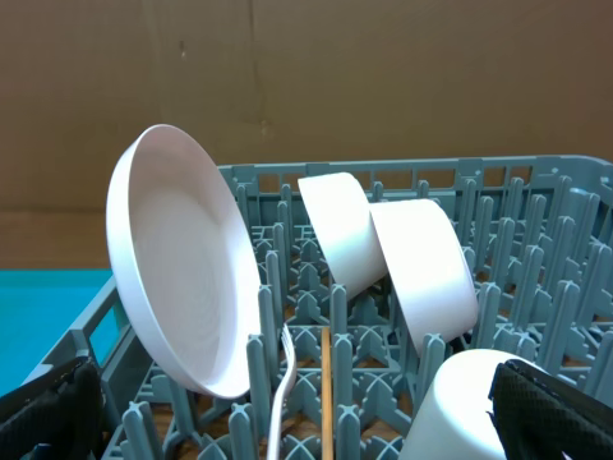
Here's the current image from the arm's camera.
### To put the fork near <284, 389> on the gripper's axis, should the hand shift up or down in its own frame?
down

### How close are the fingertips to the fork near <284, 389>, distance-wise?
19.0 centimeters

